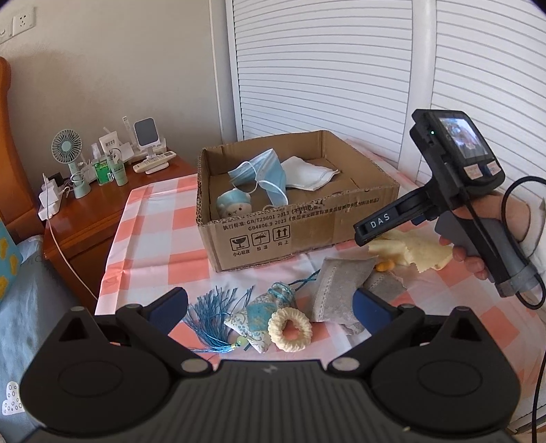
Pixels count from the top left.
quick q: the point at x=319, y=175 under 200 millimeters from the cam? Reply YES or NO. NO.
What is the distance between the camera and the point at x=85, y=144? 70.8 centimeters.
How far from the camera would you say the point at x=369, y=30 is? 43.1 centimeters.
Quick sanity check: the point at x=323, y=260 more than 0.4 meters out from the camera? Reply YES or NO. NO.
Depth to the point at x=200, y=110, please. 95.1 centimeters.
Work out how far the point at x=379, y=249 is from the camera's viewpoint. 29.8 centimeters.
